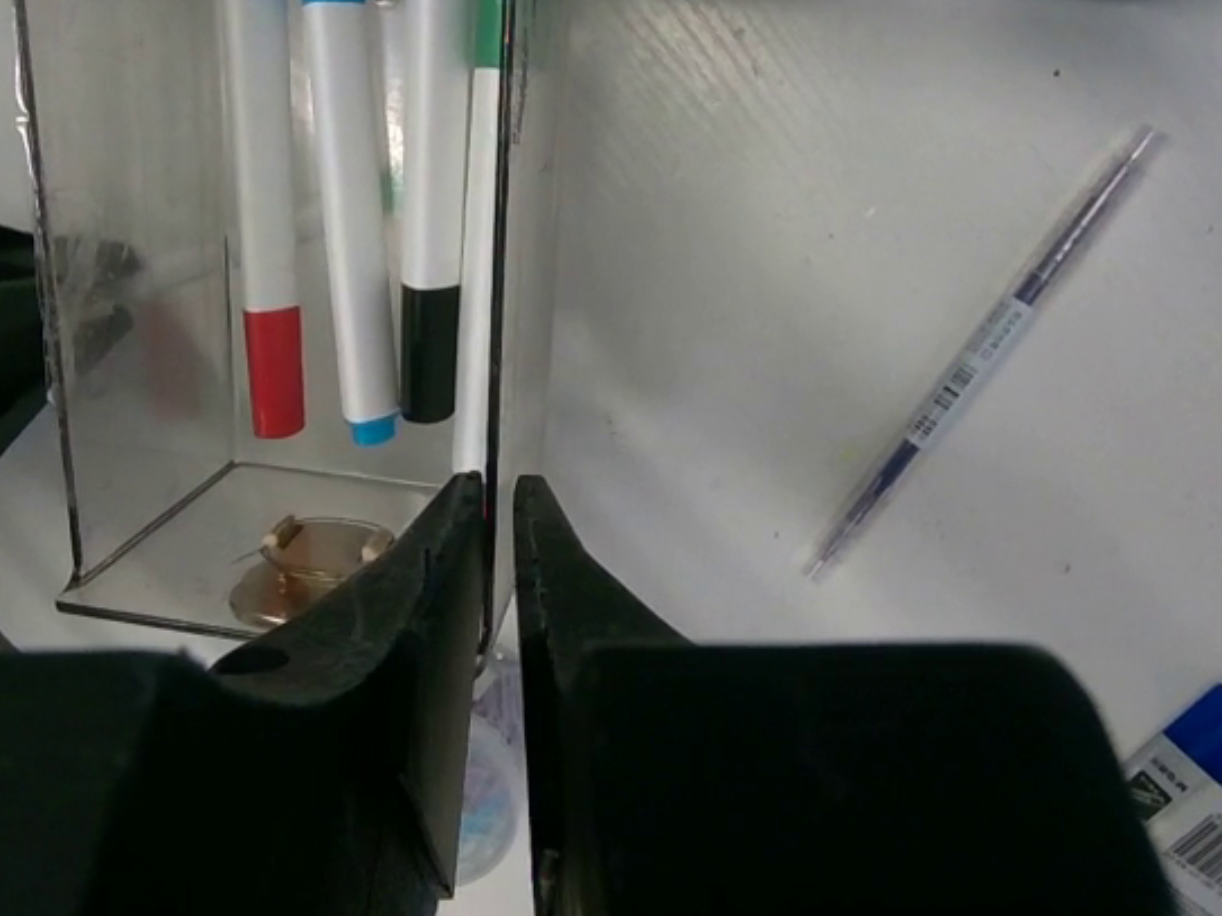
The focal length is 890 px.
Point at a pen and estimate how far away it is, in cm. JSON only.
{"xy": [998, 334], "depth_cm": 24.7}
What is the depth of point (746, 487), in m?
0.274
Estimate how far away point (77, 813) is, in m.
0.034
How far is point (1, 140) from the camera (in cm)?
29.3
